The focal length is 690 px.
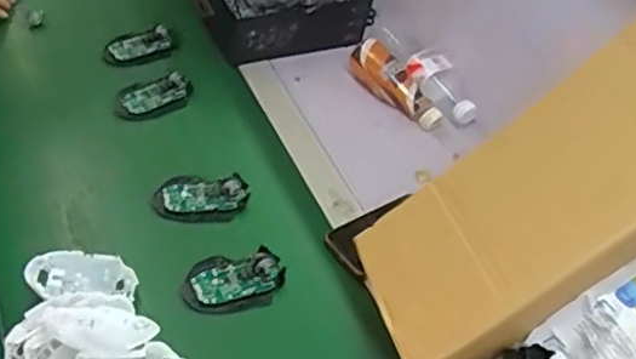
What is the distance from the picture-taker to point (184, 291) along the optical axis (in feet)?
2.447

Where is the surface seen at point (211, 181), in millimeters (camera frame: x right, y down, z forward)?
(-132, 2, 838)

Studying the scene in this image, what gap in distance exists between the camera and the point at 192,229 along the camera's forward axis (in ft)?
2.645

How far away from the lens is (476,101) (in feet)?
3.329

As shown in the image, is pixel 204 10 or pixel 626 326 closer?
pixel 626 326

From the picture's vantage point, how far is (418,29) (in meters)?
1.149

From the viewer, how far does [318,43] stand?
1070mm

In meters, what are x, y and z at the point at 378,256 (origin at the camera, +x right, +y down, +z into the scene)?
(0.057, 0.074, 0.663)

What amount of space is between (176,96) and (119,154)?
0.129 metres

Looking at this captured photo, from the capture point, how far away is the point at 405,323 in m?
0.599

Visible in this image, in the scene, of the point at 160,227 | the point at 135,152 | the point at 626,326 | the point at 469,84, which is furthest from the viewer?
the point at 469,84

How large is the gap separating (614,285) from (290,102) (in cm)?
53.9

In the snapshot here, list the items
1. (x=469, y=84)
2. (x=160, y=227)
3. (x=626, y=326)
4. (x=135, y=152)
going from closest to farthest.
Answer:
(x=626, y=326), (x=160, y=227), (x=135, y=152), (x=469, y=84)

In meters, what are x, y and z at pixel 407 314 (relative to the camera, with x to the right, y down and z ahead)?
(0.077, 0.118, 0.603)

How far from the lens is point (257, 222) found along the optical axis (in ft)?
2.679

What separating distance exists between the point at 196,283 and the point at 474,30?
1.997 feet

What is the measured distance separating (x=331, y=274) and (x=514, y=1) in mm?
528

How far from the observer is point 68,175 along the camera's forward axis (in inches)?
32.93

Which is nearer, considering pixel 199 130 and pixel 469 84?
pixel 199 130

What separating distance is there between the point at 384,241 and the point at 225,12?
482 mm

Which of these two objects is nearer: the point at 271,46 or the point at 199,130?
the point at 199,130

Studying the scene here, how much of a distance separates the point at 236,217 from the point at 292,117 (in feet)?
0.680

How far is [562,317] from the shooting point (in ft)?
1.910
